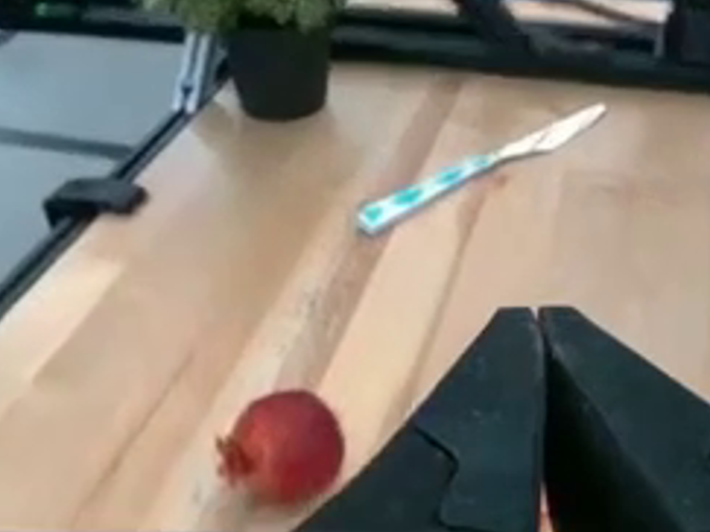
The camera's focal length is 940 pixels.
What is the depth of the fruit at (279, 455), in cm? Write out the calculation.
Physical span ≈ 4.5 cm
Endpoints: (251, 492), (322, 403)
Apparent span = √((322 − 251)² + (492 − 403)²) = 114 px
Distance = focal length × physical span / apparent span = 940 × 4.5 / 114 = 37.1 cm
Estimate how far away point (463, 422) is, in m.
0.07
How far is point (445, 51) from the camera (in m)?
0.75
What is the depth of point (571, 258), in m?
0.55
